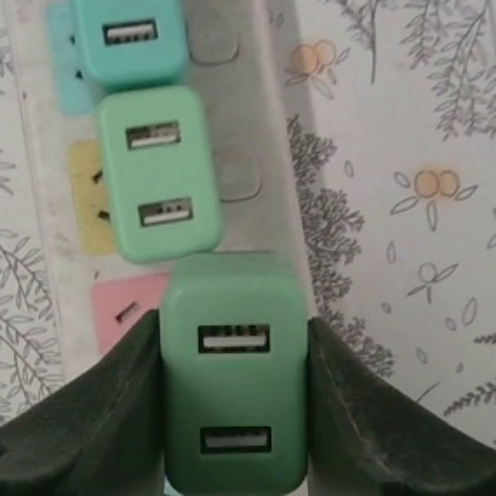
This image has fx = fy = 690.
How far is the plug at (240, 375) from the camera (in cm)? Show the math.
Real span ~ 2.4 cm
Opposite edges: (166, 375), (305, 375)
Span in pixels = 305 - 166 = 139 px
Distance = focal length * real span / span in pixels = 690 * 2.4 / 139 = 11.9 cm
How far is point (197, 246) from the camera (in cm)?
16.0
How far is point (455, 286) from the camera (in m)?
0.245
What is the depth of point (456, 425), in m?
0.244
